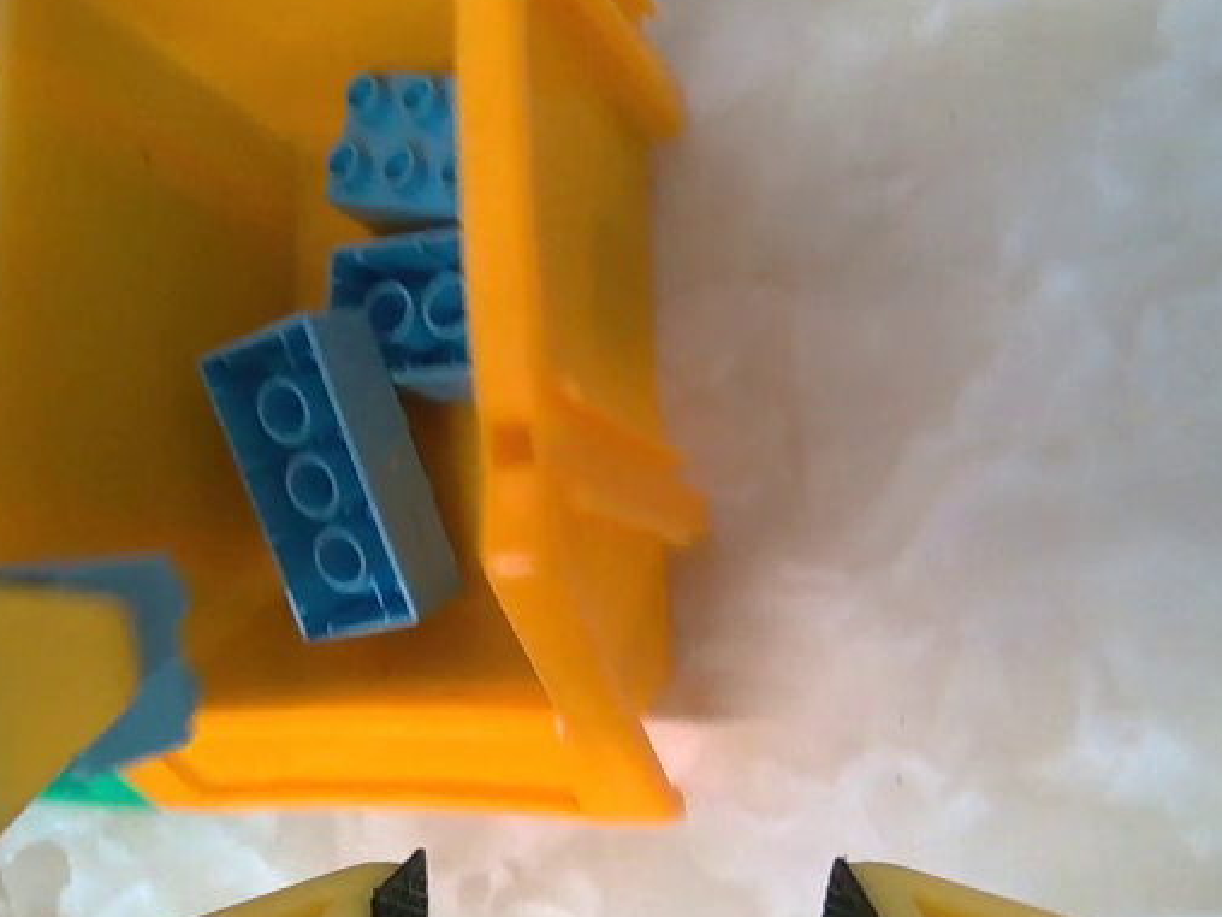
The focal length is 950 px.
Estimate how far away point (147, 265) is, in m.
0.205
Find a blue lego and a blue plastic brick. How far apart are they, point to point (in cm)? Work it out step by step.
Blue lego: at (402, 282), depth ≈ 20.6 cm
Blue plastic brick: at (306, 398), depth ≈ 18.8 cm
Gap across the image ≈ 3.2 cm
Depth gap = 20.6 - 18.8 = 1.8 cm
Total distance = √(gap across the image² + depth gap²) = √(3.2² + 1.8²) = 3.7 cm
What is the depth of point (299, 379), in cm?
19.0
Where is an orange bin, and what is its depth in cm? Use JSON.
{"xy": [162, 107], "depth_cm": 21.0}
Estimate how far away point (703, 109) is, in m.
0.205
